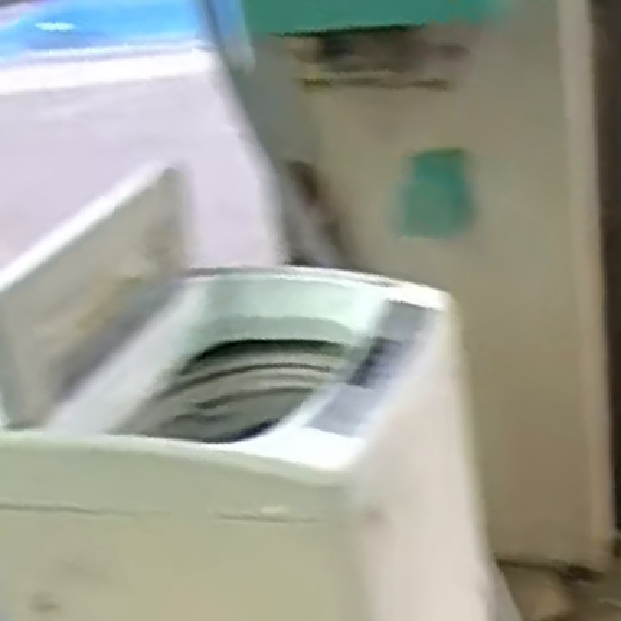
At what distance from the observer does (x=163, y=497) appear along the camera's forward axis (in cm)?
137.5

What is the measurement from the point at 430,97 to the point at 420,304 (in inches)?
20.07

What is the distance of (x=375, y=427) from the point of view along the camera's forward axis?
1291 millimetres

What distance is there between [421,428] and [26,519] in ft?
2.10

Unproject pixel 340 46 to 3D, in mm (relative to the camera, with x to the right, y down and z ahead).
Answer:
(51, -425, 1914)

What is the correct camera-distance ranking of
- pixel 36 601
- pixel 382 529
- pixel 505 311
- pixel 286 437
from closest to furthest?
pixel 286 437
pixel 36 601
pixel 382 529
pixel 505 311

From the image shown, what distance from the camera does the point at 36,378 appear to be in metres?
1.39

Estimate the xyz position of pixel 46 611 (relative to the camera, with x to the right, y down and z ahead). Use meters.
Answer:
(-0.326, 0.374, 1.452)

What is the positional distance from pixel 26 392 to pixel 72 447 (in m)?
0.08

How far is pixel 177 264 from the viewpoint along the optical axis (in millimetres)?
1623

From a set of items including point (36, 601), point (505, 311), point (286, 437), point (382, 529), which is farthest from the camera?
point (505, 311)

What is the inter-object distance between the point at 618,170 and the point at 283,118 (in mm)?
606

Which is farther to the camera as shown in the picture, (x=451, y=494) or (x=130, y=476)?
(x=451, y=494)

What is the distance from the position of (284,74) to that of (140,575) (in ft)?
2.85

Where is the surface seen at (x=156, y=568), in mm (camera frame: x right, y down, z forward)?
(-190, 319, 1436)

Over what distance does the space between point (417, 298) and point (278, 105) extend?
523 millimetres

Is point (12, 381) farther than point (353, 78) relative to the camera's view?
No

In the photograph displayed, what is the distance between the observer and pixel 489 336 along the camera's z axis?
2044mm

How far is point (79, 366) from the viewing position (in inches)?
57.23

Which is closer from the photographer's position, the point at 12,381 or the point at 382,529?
the point at 12,381

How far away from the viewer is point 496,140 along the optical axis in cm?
196.3

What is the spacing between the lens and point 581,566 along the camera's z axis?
7.139 feet

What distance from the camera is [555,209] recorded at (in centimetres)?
200.9
